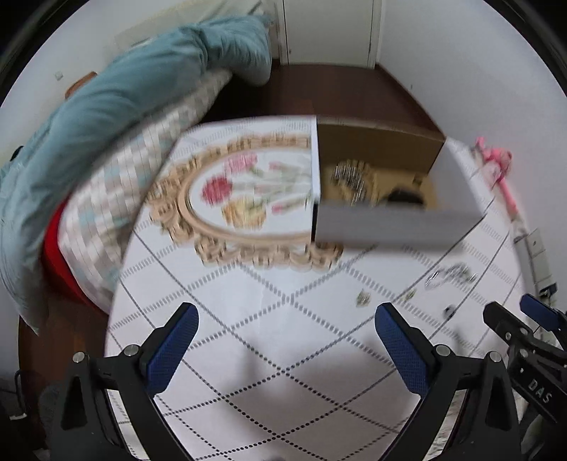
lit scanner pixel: No lit scanner in view.
closer one (the spot at (353,367), the spot at (352,304)): The spot at (353,367).
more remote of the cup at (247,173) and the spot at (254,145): Not found.
the spot at (270,349) z distance from camera: 177 mm.
